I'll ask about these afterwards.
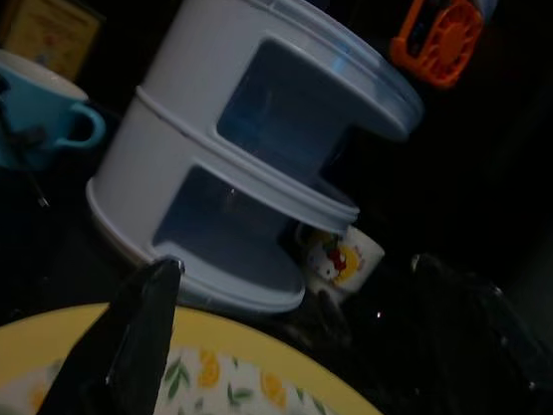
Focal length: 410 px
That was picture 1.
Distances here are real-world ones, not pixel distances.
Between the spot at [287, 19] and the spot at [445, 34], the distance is 10.7 cm.
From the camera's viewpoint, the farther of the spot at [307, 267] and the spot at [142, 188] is the spot at [307, 267].
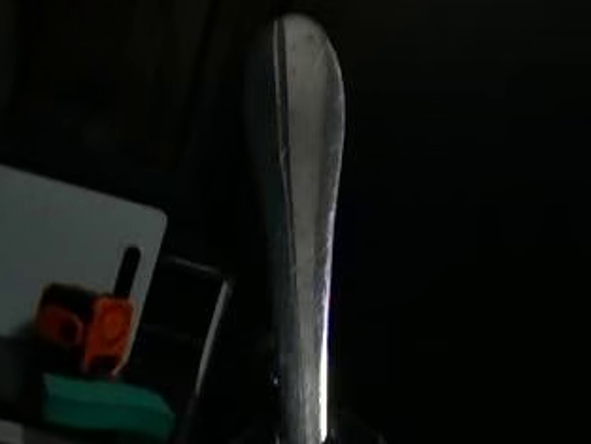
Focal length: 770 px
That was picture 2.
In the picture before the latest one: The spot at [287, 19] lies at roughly 26.8 cm from the camera.
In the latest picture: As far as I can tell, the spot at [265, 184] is 11.4 cm from the camera.
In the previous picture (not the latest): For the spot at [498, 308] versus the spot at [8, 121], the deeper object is the spot at [8, 121].
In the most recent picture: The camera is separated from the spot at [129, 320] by 69.6 cm.
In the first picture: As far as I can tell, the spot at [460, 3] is 26.6 cm from the camera.
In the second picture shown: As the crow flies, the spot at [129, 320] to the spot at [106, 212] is 11.3 cm.
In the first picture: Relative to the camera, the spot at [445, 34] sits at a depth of 27.0 cm.
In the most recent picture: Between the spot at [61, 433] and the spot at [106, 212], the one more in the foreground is the spot at [61, 433].
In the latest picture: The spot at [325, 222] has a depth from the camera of 11.0 cm.
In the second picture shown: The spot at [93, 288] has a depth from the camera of 72.2 cm.
